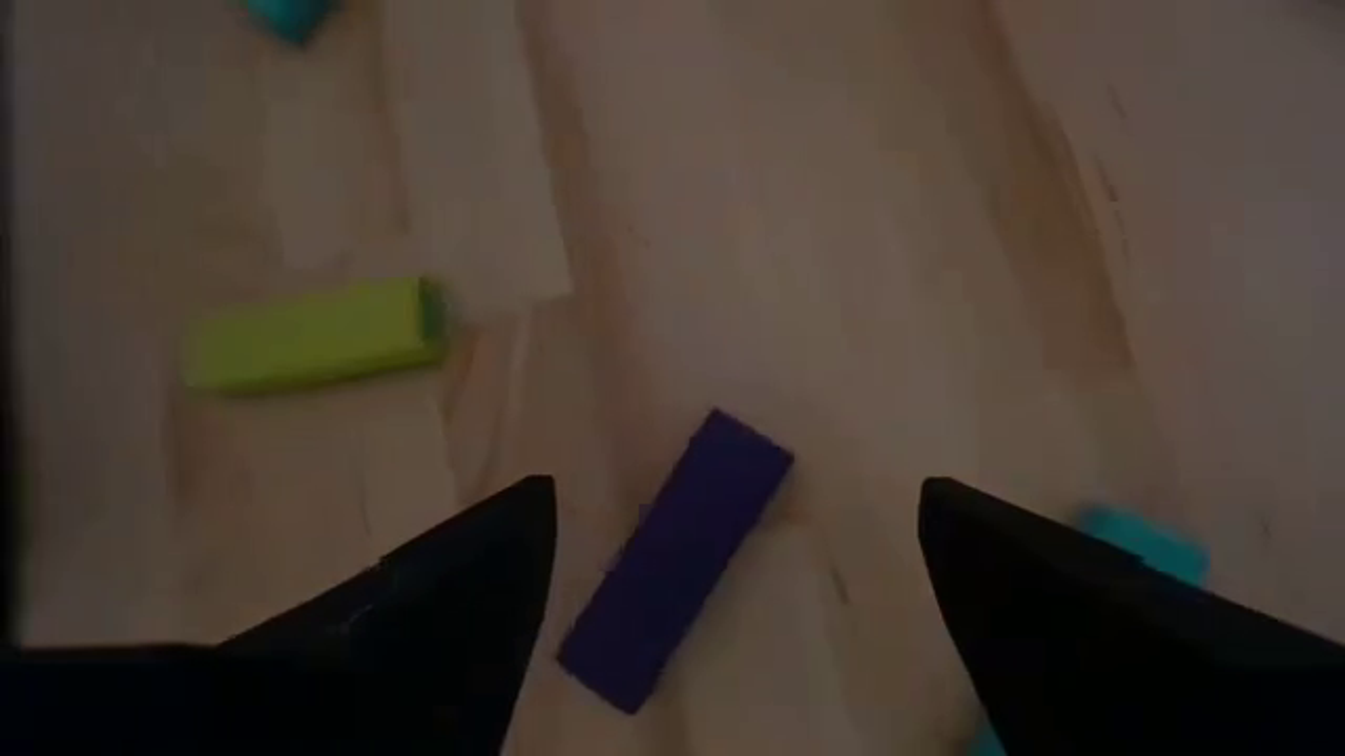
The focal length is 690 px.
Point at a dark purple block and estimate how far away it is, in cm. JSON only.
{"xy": [675, 557], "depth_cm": 16.9}
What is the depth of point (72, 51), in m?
0.249
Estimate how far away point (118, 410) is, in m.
0.219
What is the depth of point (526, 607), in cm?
9.1
